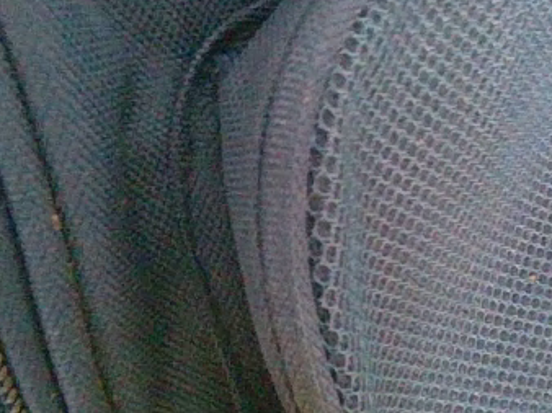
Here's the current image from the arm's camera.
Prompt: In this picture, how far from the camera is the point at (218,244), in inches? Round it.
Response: 4 in

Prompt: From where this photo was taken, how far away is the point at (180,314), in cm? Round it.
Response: 9 cm

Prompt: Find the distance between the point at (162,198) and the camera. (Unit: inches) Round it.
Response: 3 in

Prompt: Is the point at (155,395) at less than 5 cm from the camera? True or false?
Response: false

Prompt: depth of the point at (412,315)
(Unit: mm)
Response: 87 mm

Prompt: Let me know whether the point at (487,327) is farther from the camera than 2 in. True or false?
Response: true

